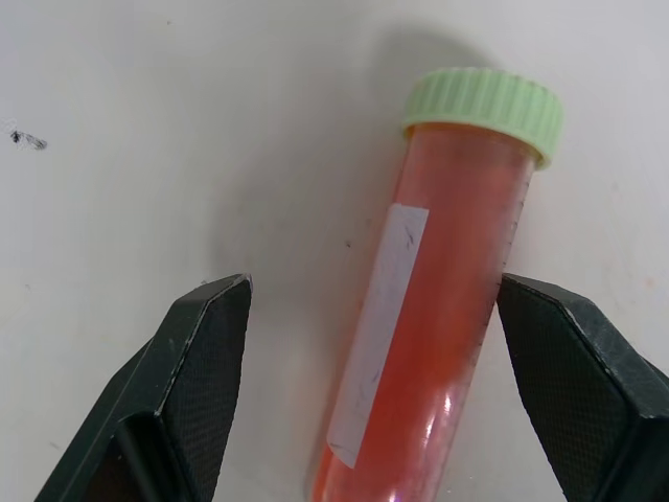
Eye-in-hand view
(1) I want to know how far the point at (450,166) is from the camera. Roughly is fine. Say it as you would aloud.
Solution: Nine centimetres.
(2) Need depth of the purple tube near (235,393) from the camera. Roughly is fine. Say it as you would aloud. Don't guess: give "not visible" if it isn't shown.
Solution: not visible
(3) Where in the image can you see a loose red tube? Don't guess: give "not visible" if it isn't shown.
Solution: (422,315)
